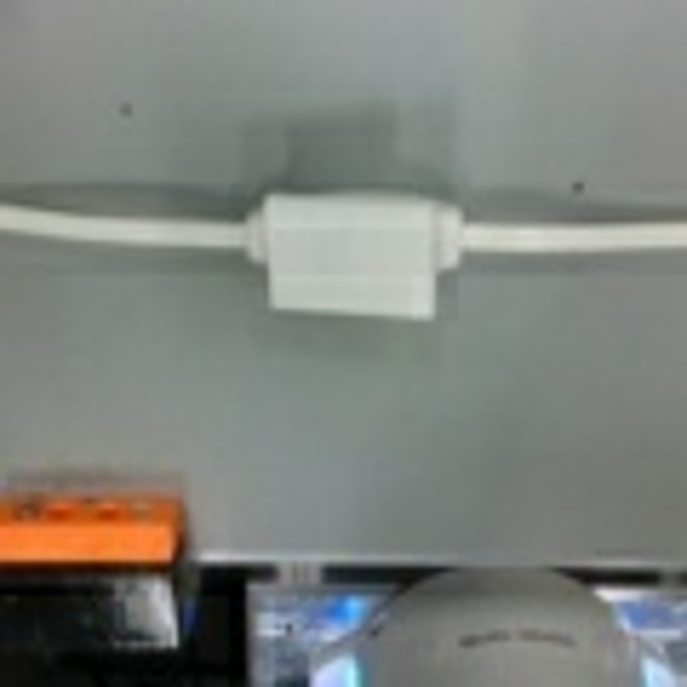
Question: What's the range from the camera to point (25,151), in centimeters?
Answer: Roughly 24 cm.

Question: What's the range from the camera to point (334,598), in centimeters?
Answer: Roughly 44 cm.

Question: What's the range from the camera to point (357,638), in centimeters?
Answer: Roughly 44 cm.

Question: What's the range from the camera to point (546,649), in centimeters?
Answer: Roughly 39 cm.

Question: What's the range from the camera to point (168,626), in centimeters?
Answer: Roughly 29 cm.

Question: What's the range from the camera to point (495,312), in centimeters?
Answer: Roughly 26 cm.

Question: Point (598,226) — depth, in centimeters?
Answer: Roughly 24 cm.

